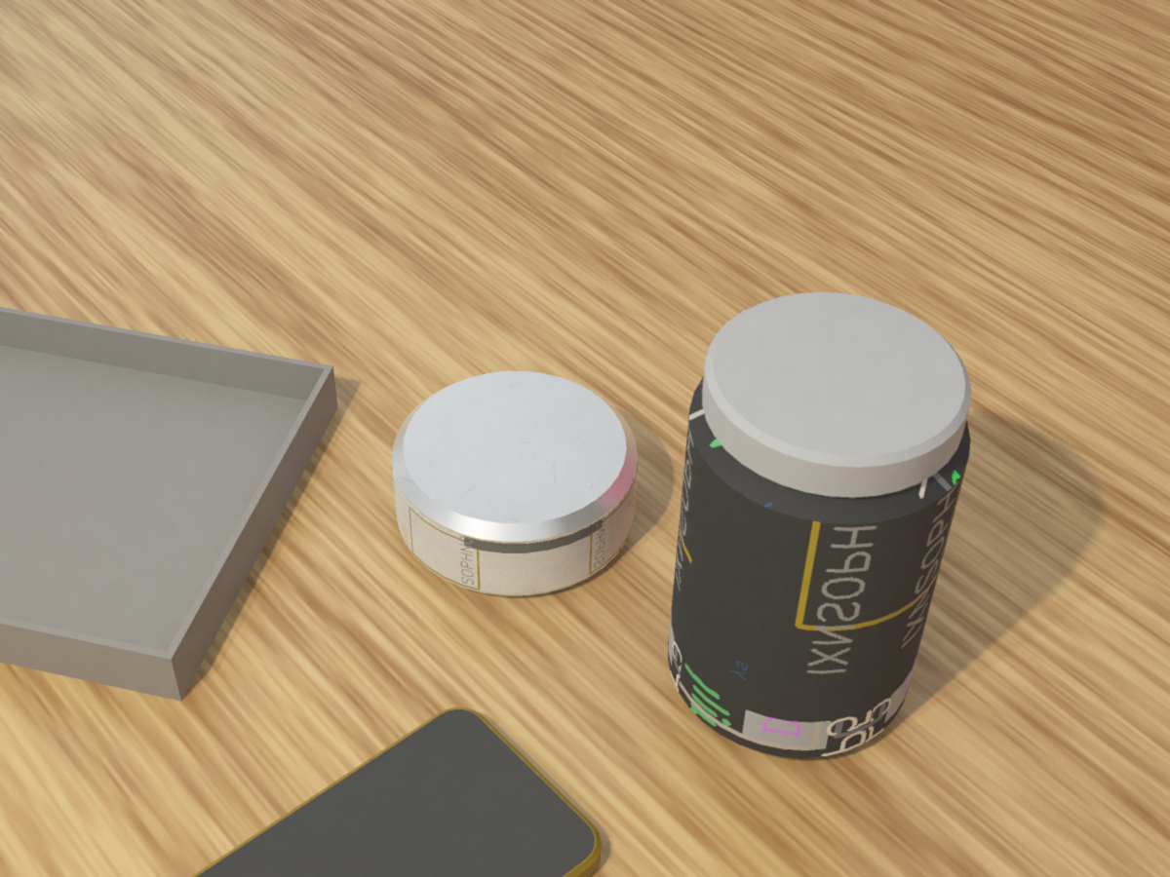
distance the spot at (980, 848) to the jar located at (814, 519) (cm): 12.9
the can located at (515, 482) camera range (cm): 53.2
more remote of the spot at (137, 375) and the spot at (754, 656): spot at (137, 375)
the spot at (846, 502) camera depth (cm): 41.7
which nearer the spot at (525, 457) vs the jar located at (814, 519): jar located at (814, 519)
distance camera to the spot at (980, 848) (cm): 47.3
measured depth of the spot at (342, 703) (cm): 50.6
